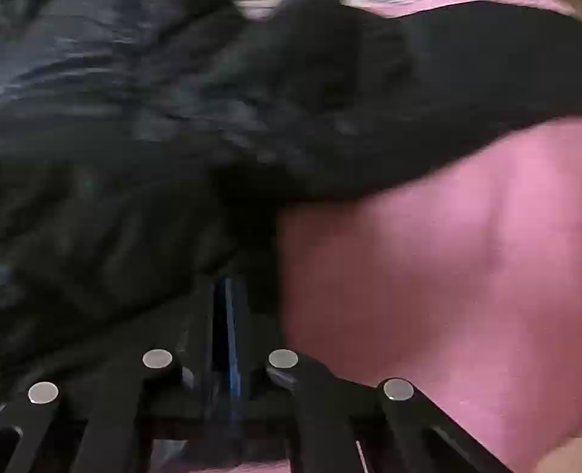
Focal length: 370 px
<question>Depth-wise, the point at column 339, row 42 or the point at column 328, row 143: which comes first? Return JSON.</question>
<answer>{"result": "point at column 328, row 143"}</answer>
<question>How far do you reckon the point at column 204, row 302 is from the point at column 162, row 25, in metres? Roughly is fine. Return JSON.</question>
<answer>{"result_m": 0.24}</answer>
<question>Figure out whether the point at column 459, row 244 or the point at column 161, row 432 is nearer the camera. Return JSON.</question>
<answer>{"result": "point at column 161, row 432"}</answer>
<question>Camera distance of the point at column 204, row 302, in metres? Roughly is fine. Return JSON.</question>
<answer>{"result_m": 0.10}</answer>
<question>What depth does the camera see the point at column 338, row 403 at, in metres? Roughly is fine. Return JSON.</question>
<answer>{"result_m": 0.07}</answer>
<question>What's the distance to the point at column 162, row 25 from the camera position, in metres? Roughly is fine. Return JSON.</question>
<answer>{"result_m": 0.24}</answer>
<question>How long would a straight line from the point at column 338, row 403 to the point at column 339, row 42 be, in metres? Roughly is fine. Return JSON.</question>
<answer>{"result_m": 0.25}</answer>
